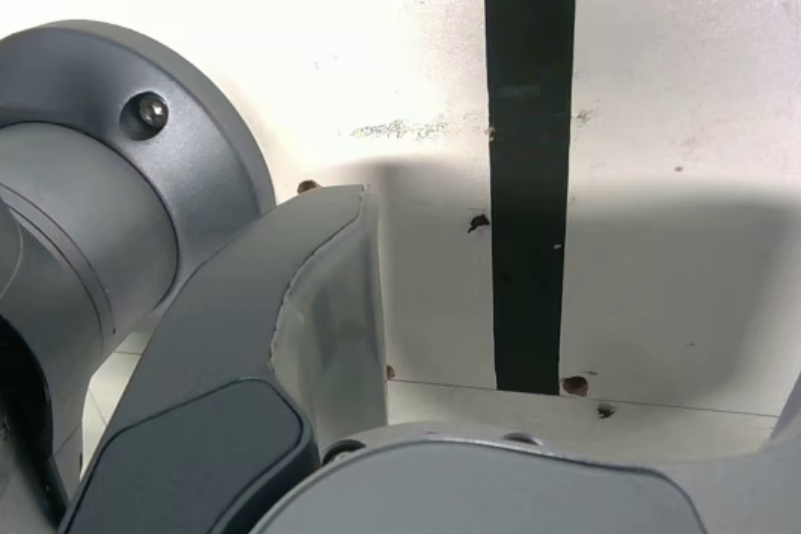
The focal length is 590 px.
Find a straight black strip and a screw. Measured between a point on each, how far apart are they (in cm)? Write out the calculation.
Straight black strip: at (531, 139), depth ≈ 15.1 cm
Screw: at (153, 110), depth ≈ 15.8 cm
Offset across the image ≈ 10.0 cm
Depth offset = 15.8 - 15.1 = 0.7 cm
Straight-line distance = √(offset across the image² + depth offset²) = √(10.0² + 0.7²) = 10.0 cm
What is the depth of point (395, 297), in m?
0.189
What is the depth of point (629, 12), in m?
0.131
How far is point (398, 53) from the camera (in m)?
0.148
